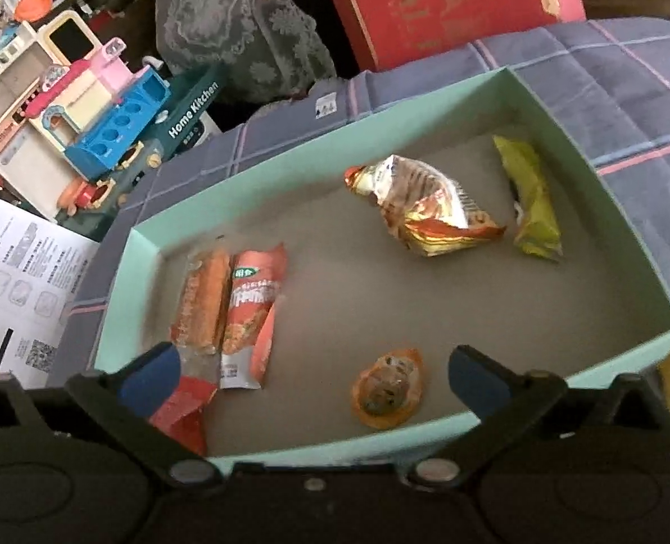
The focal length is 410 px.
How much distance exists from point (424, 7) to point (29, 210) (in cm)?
86.8

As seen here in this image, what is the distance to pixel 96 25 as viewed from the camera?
0.94m

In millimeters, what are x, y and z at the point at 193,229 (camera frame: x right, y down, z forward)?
(-139, -41, 392)

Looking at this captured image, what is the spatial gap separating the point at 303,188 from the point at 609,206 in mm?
250

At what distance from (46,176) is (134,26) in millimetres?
540

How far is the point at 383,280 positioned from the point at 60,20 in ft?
3.23

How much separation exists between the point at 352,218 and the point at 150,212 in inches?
12.47

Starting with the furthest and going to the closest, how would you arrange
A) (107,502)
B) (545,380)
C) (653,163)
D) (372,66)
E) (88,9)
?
(88,9)
(372,66)
(653,163)
(545,380)
(107,502)

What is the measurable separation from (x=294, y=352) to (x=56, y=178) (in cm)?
86.2

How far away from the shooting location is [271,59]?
89.9 cm

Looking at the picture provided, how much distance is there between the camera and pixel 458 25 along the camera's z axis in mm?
470

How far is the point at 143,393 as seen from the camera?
9.8cm

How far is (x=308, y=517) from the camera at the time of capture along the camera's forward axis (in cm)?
4.8

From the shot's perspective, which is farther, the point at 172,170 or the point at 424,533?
the point at 172,170

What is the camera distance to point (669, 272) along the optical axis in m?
0.20

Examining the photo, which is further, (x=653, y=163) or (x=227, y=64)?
(x=227, y=64)

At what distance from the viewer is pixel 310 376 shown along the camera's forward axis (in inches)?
10.78

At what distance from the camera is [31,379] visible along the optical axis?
45.7 cm

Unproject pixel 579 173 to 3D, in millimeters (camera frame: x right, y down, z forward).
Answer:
(153, -58, 222)

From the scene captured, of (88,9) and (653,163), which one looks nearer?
(653,163)

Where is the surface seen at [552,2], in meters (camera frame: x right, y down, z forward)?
(0.290, -0.341, 0.402)

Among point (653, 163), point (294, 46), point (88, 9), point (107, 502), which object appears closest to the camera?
point (107, 502)

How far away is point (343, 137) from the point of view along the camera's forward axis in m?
0.33
